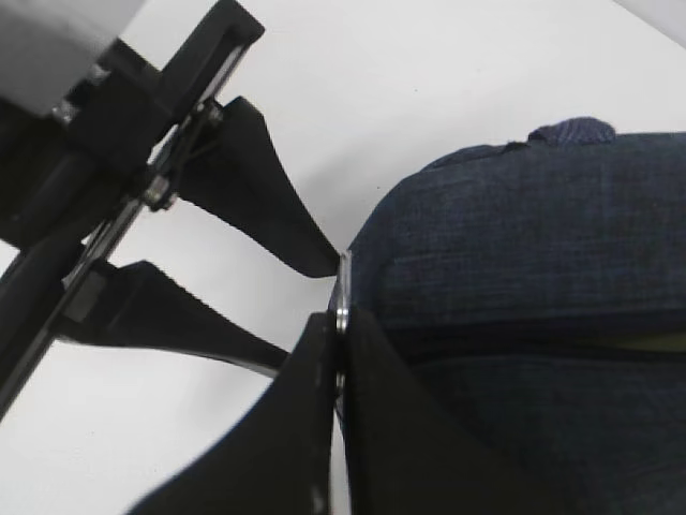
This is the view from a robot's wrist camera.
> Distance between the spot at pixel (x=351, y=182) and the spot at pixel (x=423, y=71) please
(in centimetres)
12.4cm
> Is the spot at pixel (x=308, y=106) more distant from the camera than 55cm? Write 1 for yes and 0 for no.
0
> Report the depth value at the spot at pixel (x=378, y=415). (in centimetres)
7.8cm
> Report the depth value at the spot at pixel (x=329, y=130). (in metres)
0.383m
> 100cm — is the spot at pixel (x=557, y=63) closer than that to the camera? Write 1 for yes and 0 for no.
1
